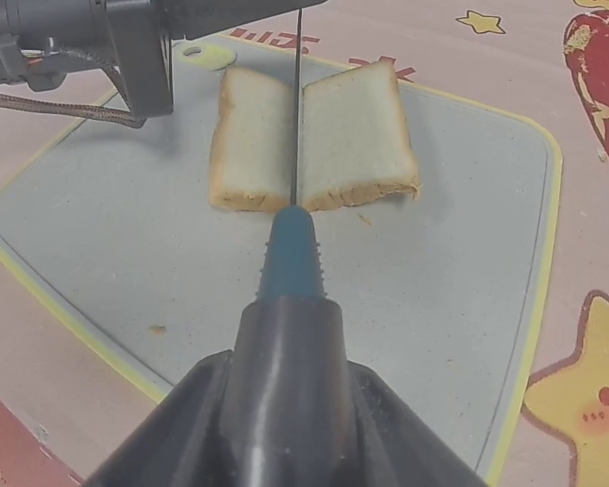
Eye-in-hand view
Measured from the camera, the point at 475,438 is 119 millimeters away.
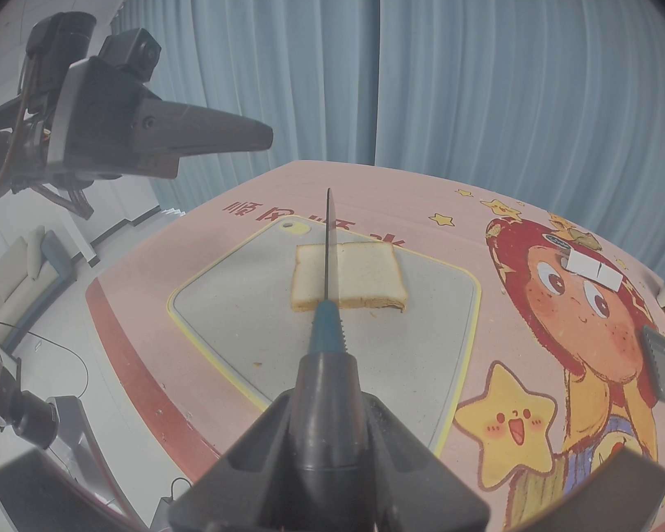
Measured from the camera, the point at 448,293 is 175 millimeters away.
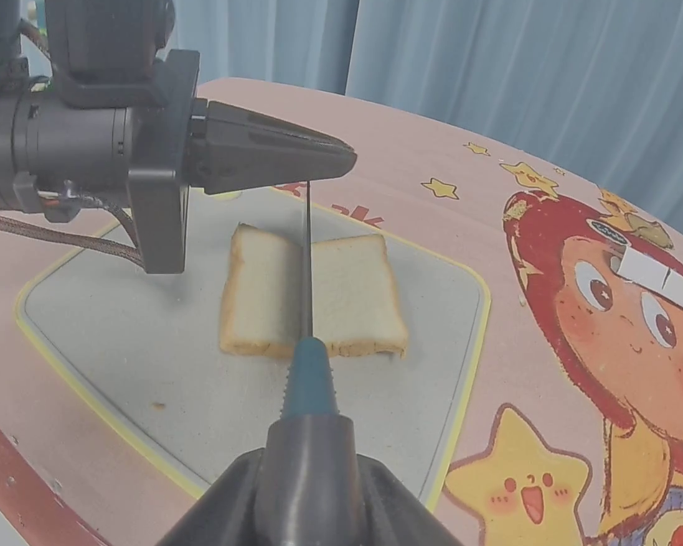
Measured from the camera, the point at 551,453 is 138 millimeters away.
